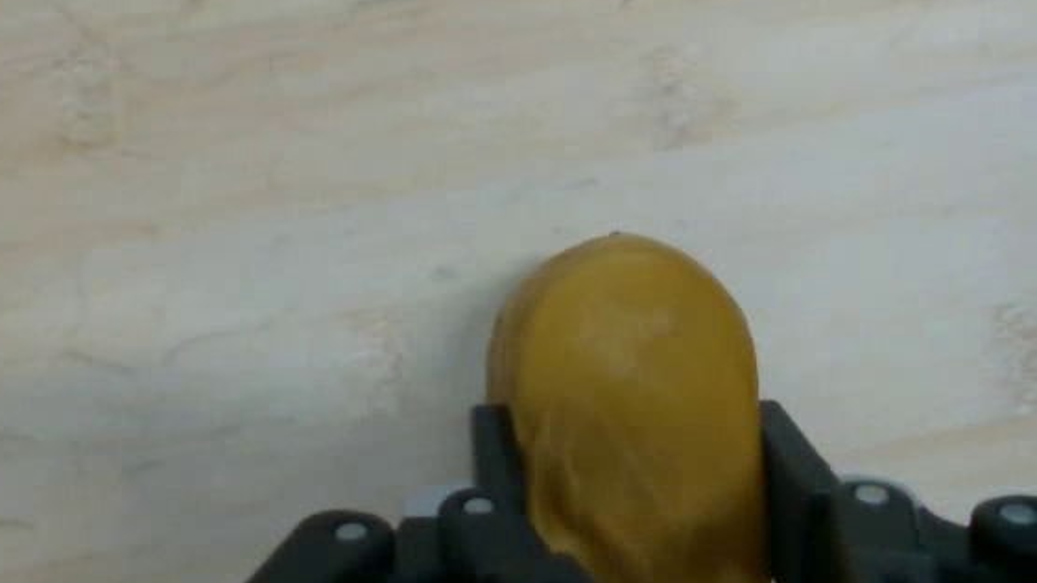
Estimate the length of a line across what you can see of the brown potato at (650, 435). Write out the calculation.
Actual size ≈ 3.8 cm
Edge pixels: (518, 444), (760, 429)
Size in the image = sqrt((760 - 518)^2 + (444 - 429)^2) = 242 px
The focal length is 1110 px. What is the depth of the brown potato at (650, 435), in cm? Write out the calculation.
Distance from the camera = focal length * actual size / size in the image = 1110 * 3.8 / 242 = 17.4 cm
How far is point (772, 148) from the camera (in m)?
0.25
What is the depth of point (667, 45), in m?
0.25
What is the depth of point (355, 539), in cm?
14.0
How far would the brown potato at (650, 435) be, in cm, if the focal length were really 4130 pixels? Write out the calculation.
Distance from the camera = focal length * actual size / size in the image = 4130 * 3.8 / 242 = 64.9 cm
